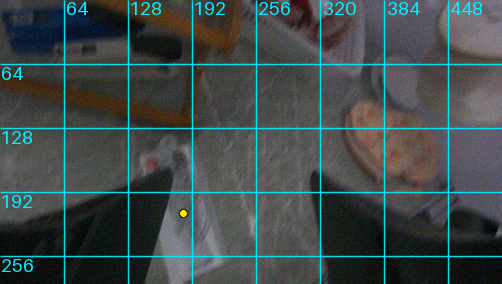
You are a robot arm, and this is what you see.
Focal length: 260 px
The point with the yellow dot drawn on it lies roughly 0.232 meters from the fingertips.
